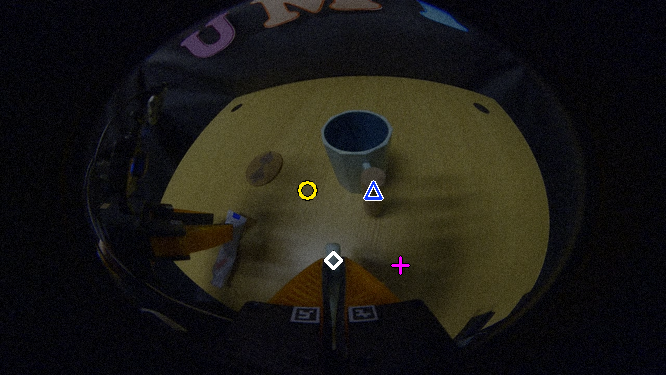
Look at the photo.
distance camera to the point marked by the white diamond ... 0.13 metres
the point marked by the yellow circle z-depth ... 0.26 metres
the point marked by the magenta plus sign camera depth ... 0.18 metres
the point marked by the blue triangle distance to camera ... 0.14 metres
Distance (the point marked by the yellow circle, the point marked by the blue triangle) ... 0.14 metres
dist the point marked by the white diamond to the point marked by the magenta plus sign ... 0.10 metres
